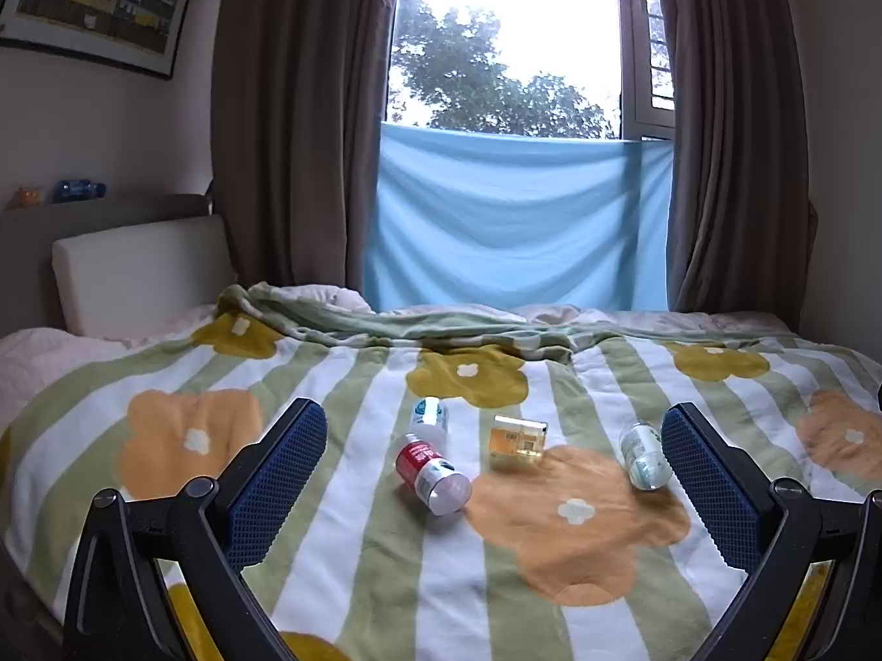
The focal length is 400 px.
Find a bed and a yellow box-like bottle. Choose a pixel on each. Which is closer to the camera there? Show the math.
Bed: at (341, 540), depth ≈ 36.6 cm
Yellow box-like bottle: at (519, 441), depth ≈ 54.4 cm
Depths: 36.6 < 54.4
Closer to the camera: bed
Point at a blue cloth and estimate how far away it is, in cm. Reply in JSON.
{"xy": [516, 222], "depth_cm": 135.3}
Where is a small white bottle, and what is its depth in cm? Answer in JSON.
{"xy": [431, 415], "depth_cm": 57.4}
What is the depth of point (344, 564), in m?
0.333
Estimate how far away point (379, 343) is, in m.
0.887
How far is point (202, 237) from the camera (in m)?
0.964
